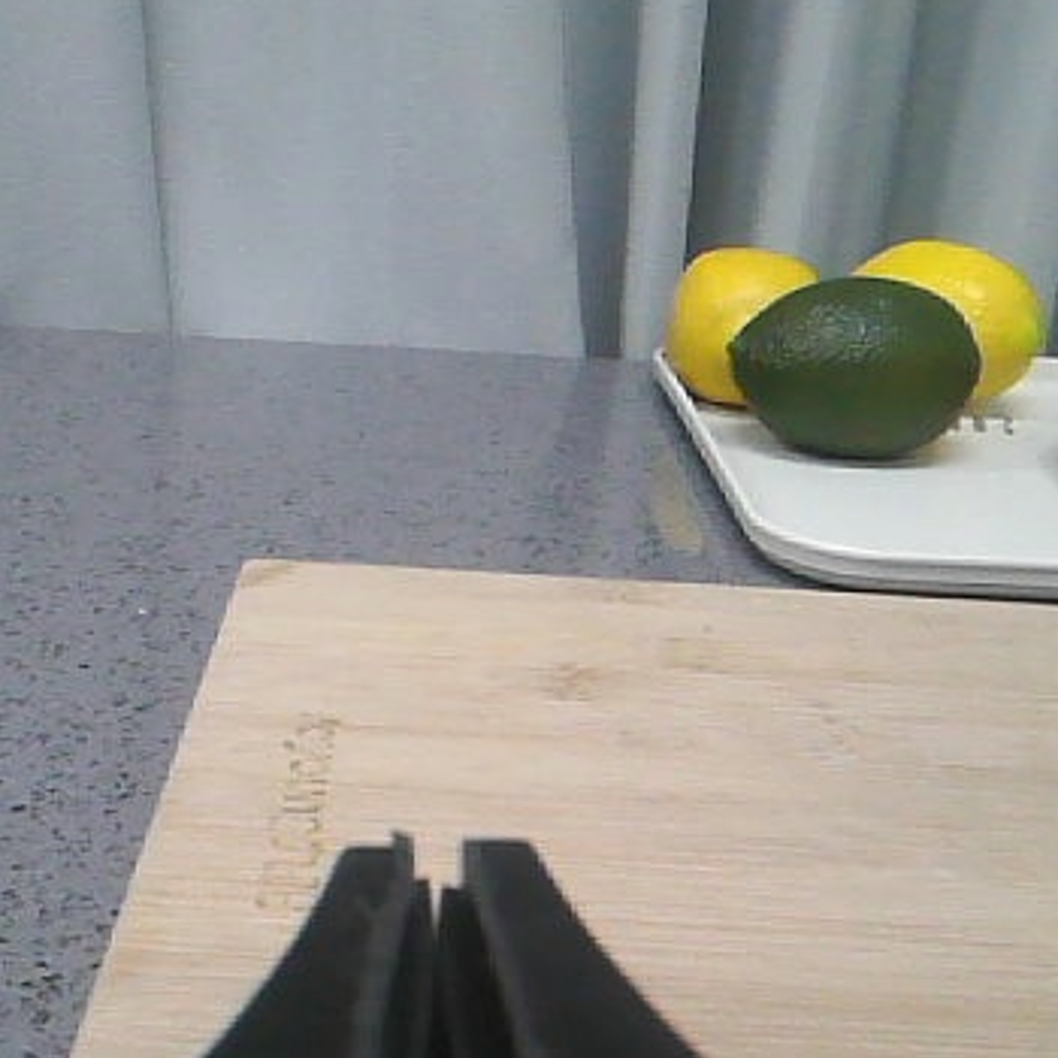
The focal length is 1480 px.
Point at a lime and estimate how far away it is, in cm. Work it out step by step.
Pixel: (850, 367)
Opposite edges: (750, 405), (968, 333)
Apparent size = √((968 − 750)² + (405 − 333)²) = 230 px
Physical size ≈ 7.8 cm
Distance = focal length × physical size ÷ apparent size = 1480 × 7.8 ÷ 230 = 50.2 cm
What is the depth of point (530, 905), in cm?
10.8
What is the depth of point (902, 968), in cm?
24.4
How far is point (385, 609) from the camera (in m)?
0.364
